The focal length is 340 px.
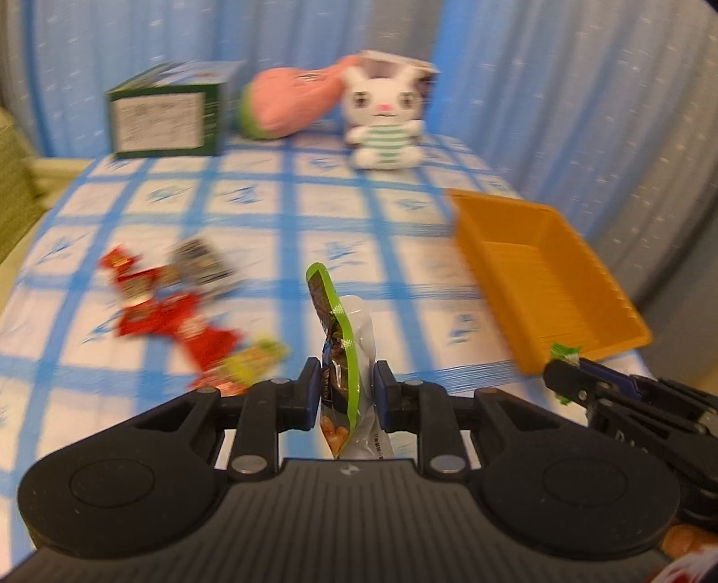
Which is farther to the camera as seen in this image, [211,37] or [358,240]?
[211,37]

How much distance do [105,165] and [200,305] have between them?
1.270ft

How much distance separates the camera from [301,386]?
0.106m

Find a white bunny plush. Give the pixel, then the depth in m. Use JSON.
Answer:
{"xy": [385, 121], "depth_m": 0.498}

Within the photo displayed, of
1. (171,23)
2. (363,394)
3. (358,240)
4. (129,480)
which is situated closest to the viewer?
(129,480)

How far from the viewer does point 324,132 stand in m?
0.645

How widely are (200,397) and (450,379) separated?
0.257 metres

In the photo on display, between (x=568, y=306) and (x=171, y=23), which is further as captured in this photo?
(x=171, y=23)

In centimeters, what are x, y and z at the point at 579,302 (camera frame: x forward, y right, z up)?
(41.1, 31.5, -1.7)

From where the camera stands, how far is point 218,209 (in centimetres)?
40.2

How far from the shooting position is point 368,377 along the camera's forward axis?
13.4cm

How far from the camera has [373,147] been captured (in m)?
0.521

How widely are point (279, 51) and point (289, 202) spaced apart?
53.9cm

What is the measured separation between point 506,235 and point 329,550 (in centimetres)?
50.7

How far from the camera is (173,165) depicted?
457 mm

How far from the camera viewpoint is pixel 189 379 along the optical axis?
9.75 inches

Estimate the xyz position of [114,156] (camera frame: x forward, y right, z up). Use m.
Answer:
(0.438, -0.421, 0.232)

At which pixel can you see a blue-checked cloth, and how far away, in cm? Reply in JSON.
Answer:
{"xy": [275, 216], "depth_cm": 41.4}

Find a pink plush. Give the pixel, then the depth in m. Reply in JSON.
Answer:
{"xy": [290, 99], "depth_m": 0.509}

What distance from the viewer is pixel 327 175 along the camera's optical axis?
0.512m

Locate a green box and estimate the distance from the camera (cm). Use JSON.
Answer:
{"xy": [164, 114], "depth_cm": 42.0}

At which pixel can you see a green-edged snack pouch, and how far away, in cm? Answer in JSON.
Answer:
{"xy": [341, 342], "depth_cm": 13.1}
